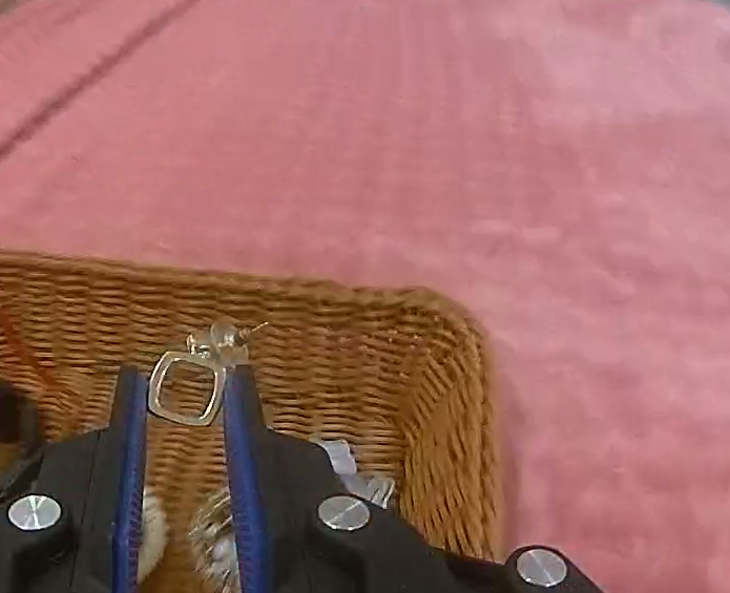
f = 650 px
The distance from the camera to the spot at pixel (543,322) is 38.1 centimetres.
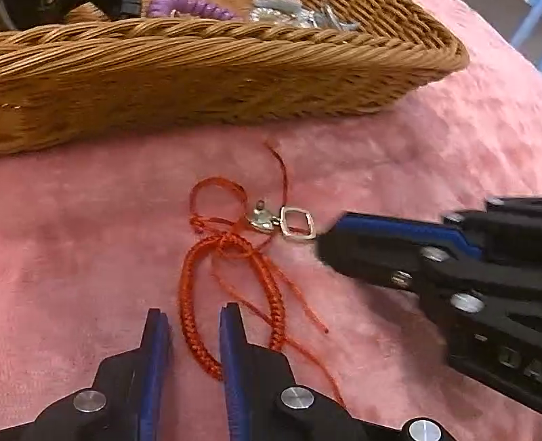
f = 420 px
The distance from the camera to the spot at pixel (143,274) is 12.5 centimetres.
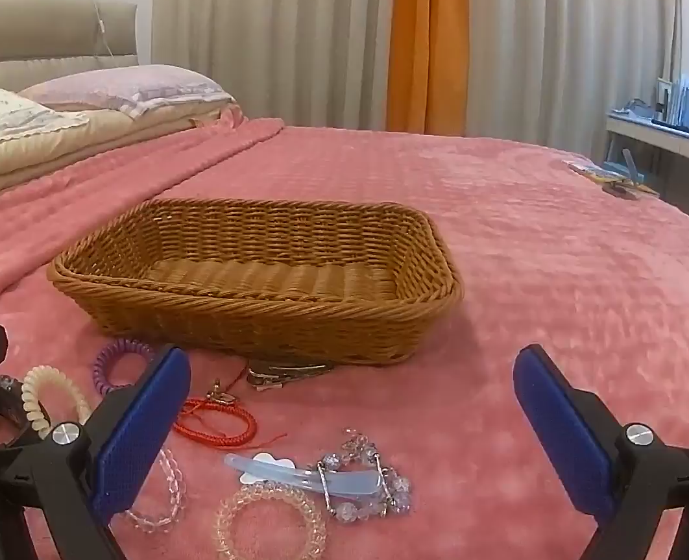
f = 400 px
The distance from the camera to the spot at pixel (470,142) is 125.4 centimetres.
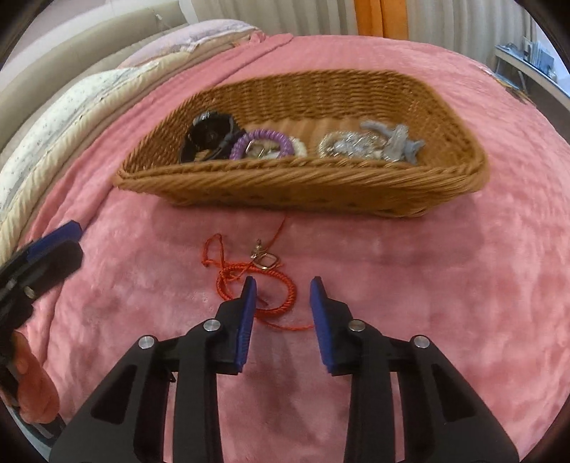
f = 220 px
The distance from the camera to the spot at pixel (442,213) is 13.5 centimetres.
